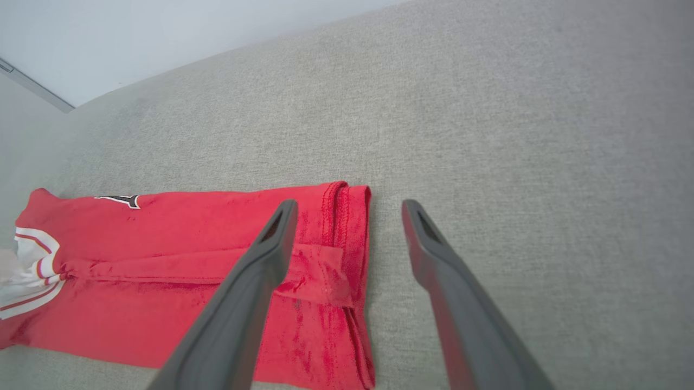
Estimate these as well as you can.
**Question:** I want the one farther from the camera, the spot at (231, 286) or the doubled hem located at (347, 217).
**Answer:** the doubled hem located at (347, 217)

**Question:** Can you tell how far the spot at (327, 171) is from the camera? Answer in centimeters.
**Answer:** roughly 21.2cm

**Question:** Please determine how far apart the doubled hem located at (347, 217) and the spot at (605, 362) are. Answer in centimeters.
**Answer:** roughly 15.4cm

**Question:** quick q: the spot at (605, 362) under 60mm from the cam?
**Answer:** no

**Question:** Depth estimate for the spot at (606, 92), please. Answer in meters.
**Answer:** roughly 0.182m

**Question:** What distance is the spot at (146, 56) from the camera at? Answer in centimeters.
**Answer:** roughly 63.9cm

